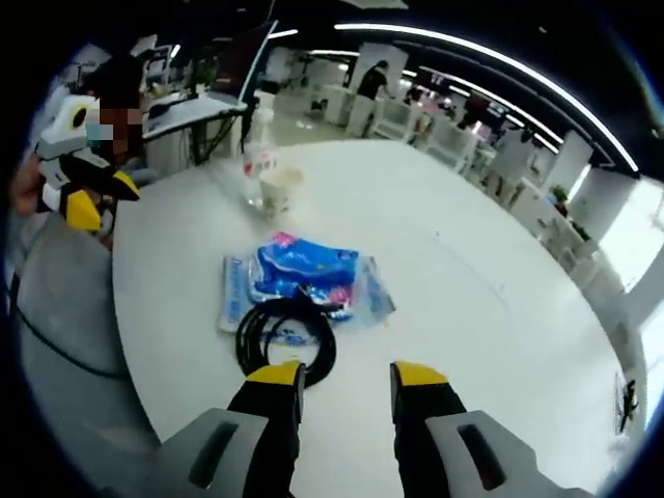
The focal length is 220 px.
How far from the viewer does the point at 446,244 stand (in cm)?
44.5

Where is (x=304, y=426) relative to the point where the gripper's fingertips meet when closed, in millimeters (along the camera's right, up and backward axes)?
(-49, -119, -47)

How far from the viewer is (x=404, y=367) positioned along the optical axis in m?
0.096

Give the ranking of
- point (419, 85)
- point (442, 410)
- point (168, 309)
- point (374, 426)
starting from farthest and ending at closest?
point (419, 85) > point (168, 309) > point (374, 426) > point (442, 410)

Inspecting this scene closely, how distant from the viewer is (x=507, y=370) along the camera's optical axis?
10.08 inches

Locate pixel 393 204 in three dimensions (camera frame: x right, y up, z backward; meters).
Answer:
(0.124, 0.124, -0.498)

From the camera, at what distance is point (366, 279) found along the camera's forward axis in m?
0.295

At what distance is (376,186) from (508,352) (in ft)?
1.600

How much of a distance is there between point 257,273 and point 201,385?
0.505ft

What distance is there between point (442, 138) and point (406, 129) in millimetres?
477

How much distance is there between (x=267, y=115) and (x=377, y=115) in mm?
2873

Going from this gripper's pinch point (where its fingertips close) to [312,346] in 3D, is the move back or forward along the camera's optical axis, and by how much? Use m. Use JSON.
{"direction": "forward", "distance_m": 0.112}

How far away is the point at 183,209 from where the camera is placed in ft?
1.125

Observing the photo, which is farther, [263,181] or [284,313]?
[263,181]

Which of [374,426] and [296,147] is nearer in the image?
[374,426]

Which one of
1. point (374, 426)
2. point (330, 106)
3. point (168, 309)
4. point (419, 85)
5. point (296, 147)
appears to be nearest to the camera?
point (374, 426)

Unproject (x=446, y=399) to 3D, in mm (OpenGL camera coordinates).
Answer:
(42, -57, -67)

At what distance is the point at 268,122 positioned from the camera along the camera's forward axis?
0.289 m

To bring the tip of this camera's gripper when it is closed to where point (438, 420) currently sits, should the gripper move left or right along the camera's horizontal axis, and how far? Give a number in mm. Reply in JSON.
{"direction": "right", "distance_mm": 22}

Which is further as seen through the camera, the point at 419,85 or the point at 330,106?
the point at 330,106

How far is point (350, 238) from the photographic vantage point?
38.2cm

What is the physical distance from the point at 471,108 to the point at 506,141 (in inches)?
31.84

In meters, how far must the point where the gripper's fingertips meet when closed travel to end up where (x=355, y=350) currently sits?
0.135

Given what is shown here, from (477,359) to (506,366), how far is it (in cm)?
7.8

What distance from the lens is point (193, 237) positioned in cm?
30.6

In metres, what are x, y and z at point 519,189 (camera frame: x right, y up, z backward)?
(2.347, 0.898, -2.093)

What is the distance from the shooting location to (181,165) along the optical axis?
1.229 m
